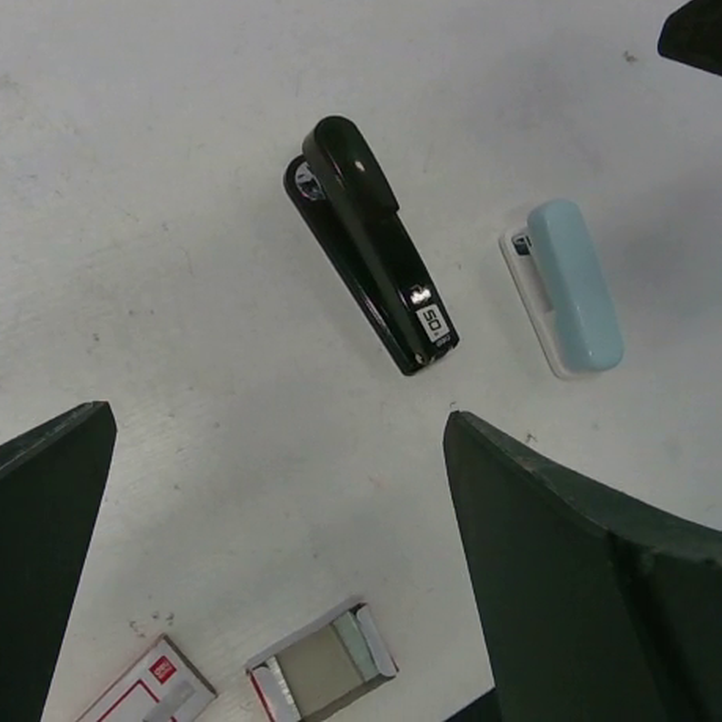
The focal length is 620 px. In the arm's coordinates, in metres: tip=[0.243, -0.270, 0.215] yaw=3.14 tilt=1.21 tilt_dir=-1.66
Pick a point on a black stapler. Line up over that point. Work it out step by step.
Black stapler: at (337, 186)
Where the gripper would land: (217, 492)
Offset right in the picture ~ 0.052 m
Offset up in the picture ~ 0.159 m
Picture right, in the arm's axes = (cos(yaw), sin(yaw)) = (cos(3.14), sin(3.14)) = (-1.000, 0.002)
Picture up, in the arm's axes = (-sin(yaw), cos(yaw)) = (-0.002, -1.000)
Move = offset right * picture right + offset up * picture up = 0.052 * (-1.000, 0.002) + 0.159 * (-0.002, -1.000) = (-0.052, -0.159) m
Target = tip + move = (0.243, -0.270) + (-0.052, -0.159) = (0.191, -0.429) m
Length of the move = sqrt((-0.052)**2 + (-0.159)**2) = 0.167 m
Lined up already (within 0.02 m)? 0.167 >= 0.02, so no
